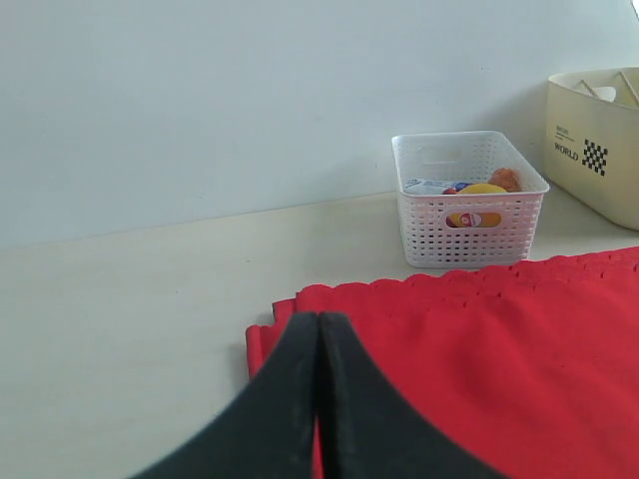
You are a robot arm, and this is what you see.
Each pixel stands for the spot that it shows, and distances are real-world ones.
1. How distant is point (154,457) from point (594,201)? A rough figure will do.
roughly 0.58 m
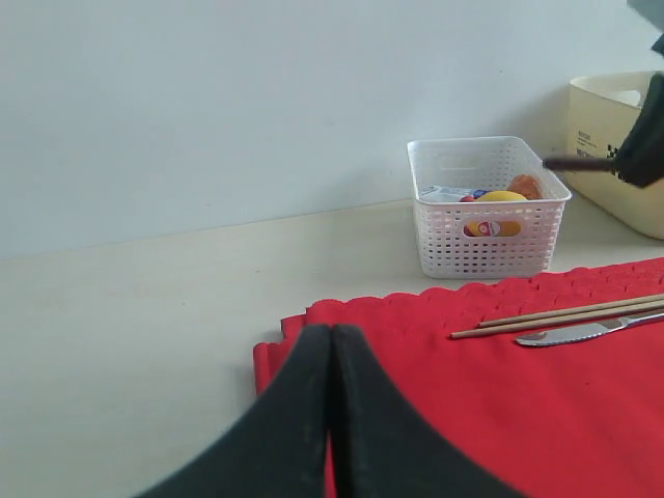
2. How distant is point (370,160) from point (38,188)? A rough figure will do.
roughly 0.41 m
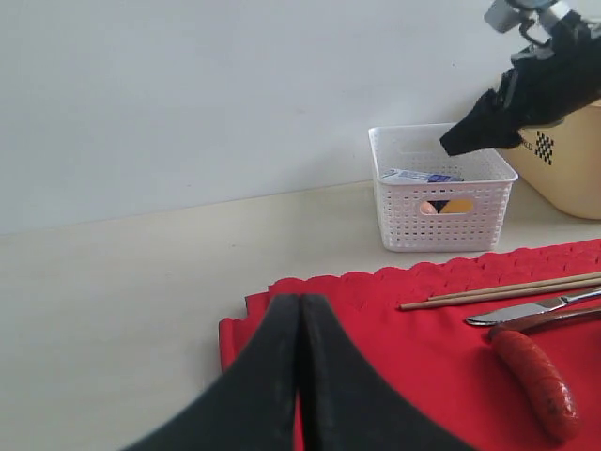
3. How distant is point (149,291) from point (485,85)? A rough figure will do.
roughly 0.60 m
